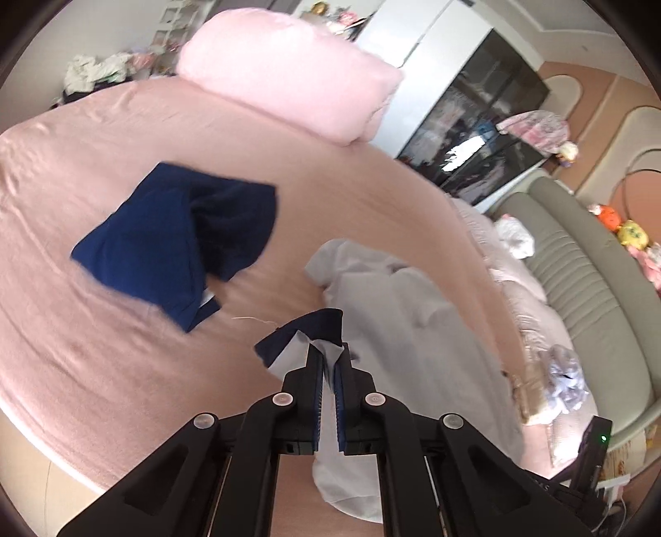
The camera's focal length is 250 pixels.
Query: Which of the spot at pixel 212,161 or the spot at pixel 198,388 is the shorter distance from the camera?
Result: the spot at pixel 198,388
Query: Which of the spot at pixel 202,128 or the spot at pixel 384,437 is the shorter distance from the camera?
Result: the spot at pixel 384,437
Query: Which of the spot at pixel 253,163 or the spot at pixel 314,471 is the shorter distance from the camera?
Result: the spot at pixel 314,471
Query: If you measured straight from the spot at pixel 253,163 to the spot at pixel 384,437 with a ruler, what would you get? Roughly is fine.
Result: 49 centimetres
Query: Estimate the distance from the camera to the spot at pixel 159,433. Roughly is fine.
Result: 12 centimetres
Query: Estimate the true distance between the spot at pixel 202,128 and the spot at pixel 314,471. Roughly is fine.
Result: 62 centimetres
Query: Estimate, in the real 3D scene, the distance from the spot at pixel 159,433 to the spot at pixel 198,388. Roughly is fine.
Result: 5 centimetres
